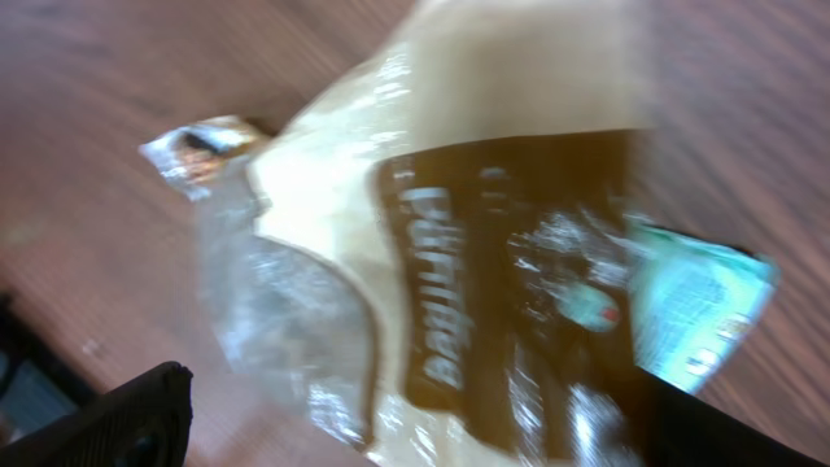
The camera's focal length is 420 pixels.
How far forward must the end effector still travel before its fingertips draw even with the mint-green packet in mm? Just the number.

62

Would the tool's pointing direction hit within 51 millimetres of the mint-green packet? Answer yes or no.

No.

